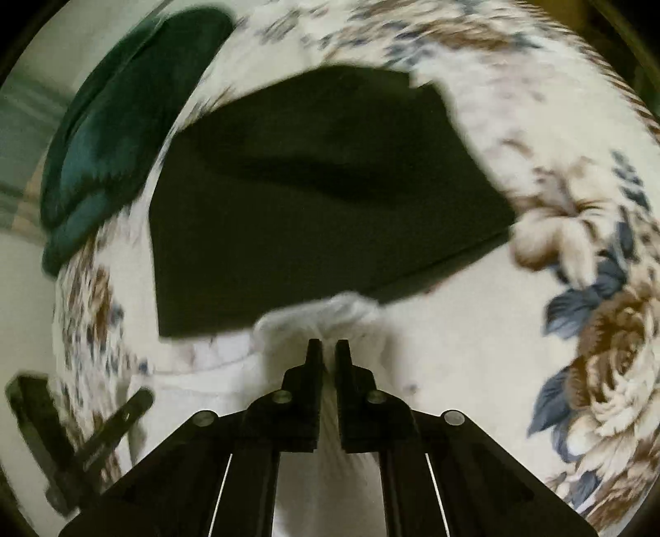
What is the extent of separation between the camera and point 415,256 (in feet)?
0.463

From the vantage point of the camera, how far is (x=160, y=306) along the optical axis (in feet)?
0.698

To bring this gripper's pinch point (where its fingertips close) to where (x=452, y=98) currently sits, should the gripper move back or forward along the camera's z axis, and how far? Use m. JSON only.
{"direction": "forward", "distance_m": 0.036}

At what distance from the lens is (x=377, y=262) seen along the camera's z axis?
148mm

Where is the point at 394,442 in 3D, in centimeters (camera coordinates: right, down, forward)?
(2.0, 4.7, 6.1)

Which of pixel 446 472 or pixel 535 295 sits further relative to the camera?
pixel 535 295

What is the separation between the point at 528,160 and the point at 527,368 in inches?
6.14

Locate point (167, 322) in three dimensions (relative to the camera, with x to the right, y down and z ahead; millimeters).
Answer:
(-153, 41, 208)

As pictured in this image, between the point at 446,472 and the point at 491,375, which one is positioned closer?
the point at 446,472

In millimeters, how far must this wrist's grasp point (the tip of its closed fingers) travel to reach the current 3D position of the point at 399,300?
67

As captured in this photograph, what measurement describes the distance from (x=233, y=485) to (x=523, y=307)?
186 mm

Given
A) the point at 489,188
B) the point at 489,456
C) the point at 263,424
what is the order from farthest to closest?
the point at 489,188 > the point at 263,424 > the point at 489,456

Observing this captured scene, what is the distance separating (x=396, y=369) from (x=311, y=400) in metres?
0.099

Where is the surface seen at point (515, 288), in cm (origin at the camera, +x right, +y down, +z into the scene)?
(13.1, 0.6, 14.0)

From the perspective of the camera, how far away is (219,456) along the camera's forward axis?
0.201 feet

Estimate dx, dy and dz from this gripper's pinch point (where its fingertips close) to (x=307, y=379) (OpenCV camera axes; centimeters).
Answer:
(-0.8, 0.3, -3.4)

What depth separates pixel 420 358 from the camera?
0.158m

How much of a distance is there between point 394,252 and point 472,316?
7.1 cm

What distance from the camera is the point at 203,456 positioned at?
0.183ft

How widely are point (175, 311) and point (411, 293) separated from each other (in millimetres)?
200

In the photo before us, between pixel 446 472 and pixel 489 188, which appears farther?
pixel 489 188

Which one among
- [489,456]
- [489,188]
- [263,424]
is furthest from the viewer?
[489,188]

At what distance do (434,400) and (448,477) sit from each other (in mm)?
109

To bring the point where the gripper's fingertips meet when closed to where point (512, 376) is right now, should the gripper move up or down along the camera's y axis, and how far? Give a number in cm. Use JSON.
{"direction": "down", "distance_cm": 2.9}

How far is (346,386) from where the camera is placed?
8.9cm

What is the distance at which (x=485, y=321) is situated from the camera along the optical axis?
0.478 ft

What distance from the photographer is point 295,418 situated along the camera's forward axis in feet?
0.241
